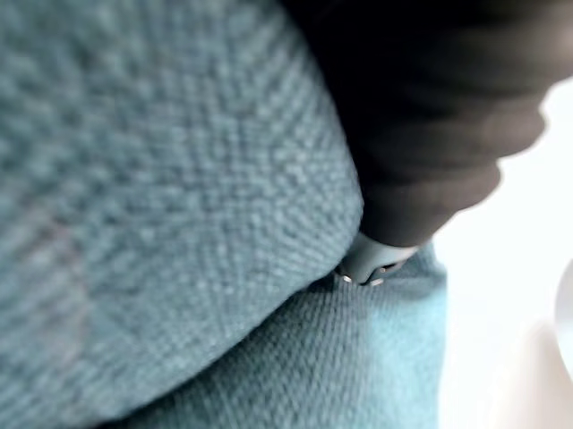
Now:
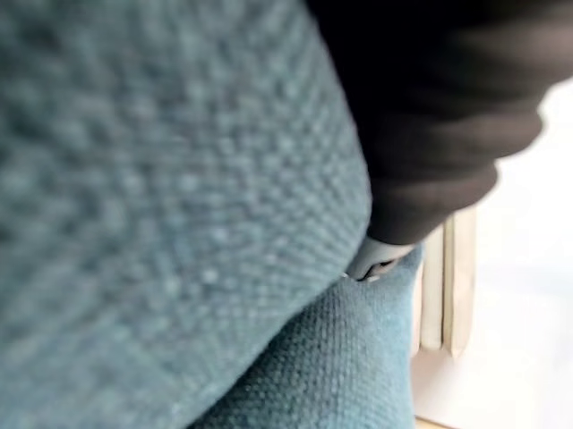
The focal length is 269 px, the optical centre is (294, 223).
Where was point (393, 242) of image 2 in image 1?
on the gripper
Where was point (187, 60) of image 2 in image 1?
out of view
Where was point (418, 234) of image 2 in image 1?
on the gripper
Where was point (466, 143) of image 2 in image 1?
on the gripper
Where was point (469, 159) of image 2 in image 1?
on the gripper
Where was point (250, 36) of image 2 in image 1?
out of view
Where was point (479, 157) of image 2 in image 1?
on the gripper
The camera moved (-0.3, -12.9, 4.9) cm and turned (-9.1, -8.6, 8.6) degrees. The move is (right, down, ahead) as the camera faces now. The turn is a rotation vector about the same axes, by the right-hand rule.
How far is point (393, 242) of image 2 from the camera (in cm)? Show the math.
Same point in image 1: it moves with the camera, so can't triangulate
Depth by eye: about 8.5 cm
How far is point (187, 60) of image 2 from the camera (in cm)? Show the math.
Same point in image 1: out of view, so can't triangulate
Depth by eye: about 4.9 cm
